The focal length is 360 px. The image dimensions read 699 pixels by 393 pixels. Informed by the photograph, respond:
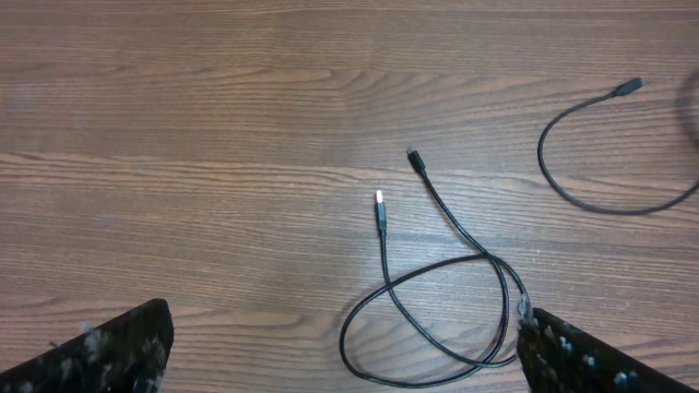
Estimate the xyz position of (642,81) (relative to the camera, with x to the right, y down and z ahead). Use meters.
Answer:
(0.339, -0.135, 0.408)

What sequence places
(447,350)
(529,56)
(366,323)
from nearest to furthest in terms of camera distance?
(447,350) → (366,323) → (529,56)

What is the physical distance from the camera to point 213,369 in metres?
0.360

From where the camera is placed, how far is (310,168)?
0.403 meters

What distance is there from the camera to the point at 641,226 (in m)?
0.371

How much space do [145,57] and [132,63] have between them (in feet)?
0.060

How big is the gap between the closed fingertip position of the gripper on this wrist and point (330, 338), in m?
0.289

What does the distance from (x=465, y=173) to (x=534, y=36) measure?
0.647ft

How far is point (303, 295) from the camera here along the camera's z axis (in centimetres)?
37.2

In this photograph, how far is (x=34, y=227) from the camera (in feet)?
1.325

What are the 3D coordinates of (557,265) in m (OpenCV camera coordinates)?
(0.215, 0.072, 0.367)

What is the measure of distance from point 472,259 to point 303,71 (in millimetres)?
291

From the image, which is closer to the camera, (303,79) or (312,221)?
(312,221)

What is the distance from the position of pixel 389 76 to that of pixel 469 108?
0.331ft

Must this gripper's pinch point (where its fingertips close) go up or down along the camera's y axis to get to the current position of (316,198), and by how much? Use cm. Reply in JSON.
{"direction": "up", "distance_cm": 3.2}

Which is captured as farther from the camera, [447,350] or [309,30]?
[309,30]

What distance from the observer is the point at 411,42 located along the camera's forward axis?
1.426 feet

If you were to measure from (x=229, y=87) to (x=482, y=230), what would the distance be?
33.8 centimetres

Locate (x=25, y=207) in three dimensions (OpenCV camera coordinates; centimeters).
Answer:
(-37.9, 1.3, 41.0)

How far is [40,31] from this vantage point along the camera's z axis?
0.466 meters

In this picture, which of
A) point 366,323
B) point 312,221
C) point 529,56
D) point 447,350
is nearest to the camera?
point 447,350

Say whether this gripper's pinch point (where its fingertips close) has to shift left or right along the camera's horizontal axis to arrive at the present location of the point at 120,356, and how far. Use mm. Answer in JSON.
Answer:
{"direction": "left", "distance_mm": 47}

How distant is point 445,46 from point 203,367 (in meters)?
0.452

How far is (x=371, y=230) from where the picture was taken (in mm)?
384

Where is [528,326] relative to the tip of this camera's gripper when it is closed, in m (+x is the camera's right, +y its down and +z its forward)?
(0.048, 0.001, -0.002)

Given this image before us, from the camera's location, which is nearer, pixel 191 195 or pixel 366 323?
pixel 366 323

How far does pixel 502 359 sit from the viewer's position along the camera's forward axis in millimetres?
350
